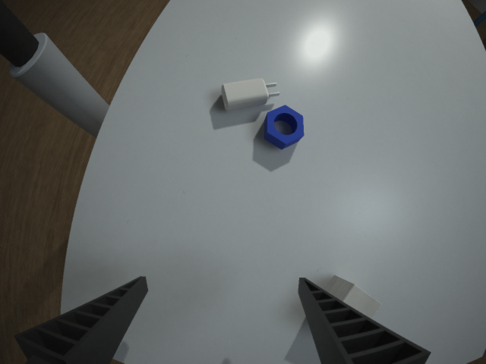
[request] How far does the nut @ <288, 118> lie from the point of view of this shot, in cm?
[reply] 24.7 cm
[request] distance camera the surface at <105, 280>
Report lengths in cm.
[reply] 21.4 cm
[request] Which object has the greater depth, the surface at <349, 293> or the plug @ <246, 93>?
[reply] The plug @ <246, 93>
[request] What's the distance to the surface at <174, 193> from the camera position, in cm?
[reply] 23.5 cm
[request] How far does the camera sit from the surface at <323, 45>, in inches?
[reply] 11.1 in
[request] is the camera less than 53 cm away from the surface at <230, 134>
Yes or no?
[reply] Yes
